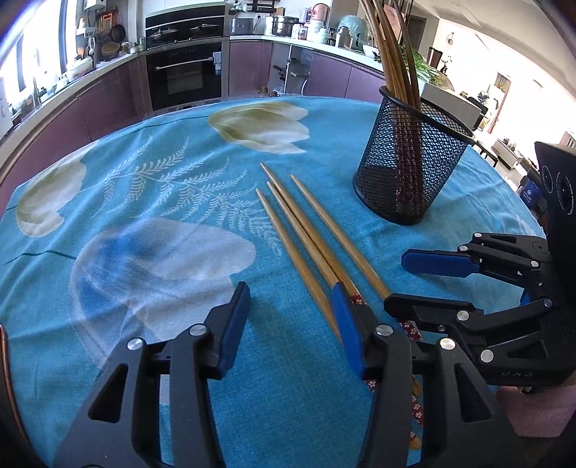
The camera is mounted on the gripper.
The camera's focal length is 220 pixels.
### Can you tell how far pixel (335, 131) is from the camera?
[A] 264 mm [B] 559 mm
[A] 264 mm

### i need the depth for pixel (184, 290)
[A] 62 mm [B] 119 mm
[B] 119 mm

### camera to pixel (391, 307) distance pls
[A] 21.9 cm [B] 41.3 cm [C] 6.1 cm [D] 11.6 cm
[D] 11.6 cm

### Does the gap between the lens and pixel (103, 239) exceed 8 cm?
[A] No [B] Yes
[B] Yes

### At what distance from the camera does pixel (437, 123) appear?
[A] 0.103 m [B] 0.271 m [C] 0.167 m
[A] 0.103 m

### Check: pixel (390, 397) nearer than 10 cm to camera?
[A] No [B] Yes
[B] Yes

